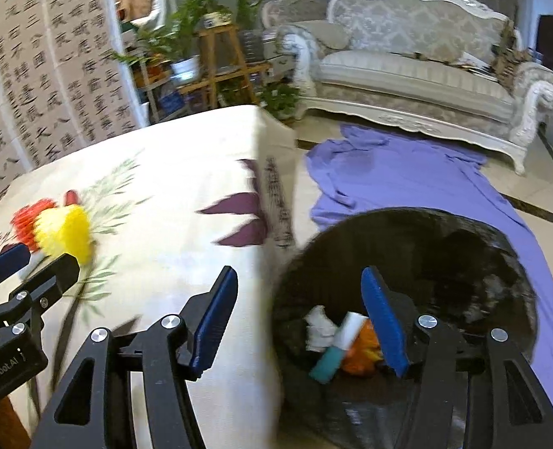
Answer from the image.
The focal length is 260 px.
Tell me the distance between the camera and the spot at column 505, row 193. (Unit: millimeters) Roughly is fine.
~981 mm
Which of these is closer to the viewer: the spot at column 143, row 269 or the spot at column 427, row 281?
The spot at column 143, row 269
Can you tell if the spot at column 346, row 30 is more than 3600 mm away from the camera? Yes or no?
No
Determine whether the spot at column 106, row 199 is positioned at a distance of less than 600 mm from the camera. Yes or no?
Yes
